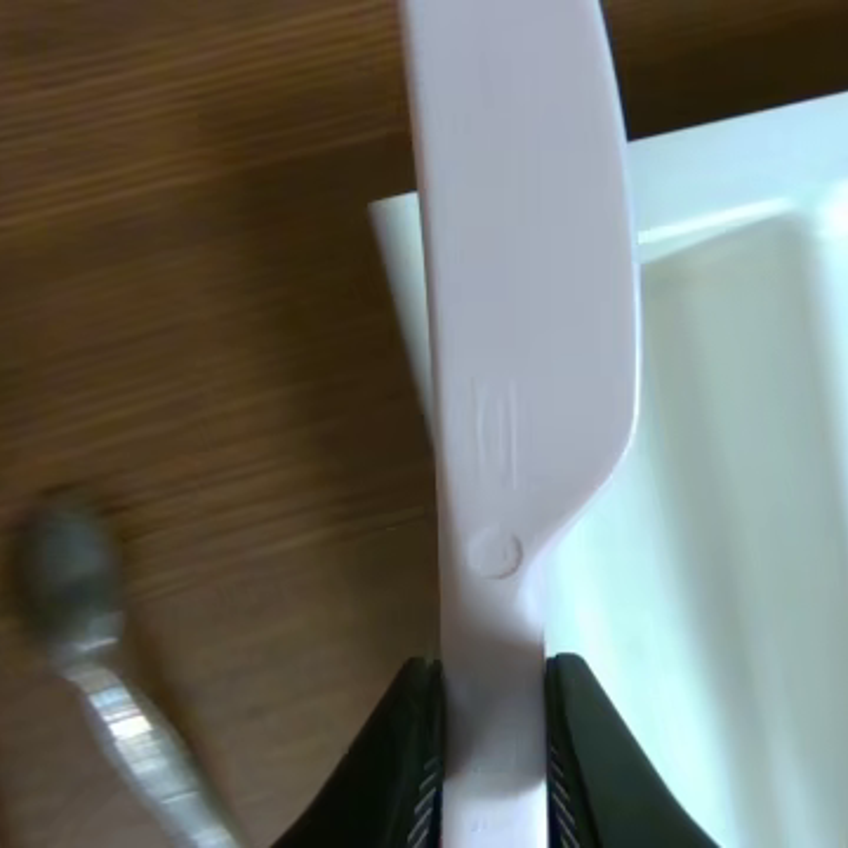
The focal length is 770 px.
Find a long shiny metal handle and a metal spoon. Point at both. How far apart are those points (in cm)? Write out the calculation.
Long shiny metal handle: pixel (130, 726), depth ≈ 21.7 cm
Metal spoon: pixel (67, 552), depth ≈ 20.7 cm
Gap in the image plane ≈ 5.3 cm
Depth gap = 21.7 - 20.7 = 1.0 cm
Total distance = √(gap in the image plane² + depth gap²) = √(5.3² + 1.0²) = 5.4 cm
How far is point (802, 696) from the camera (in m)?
0.25
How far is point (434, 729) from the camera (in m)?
0.09
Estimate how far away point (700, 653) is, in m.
0.24
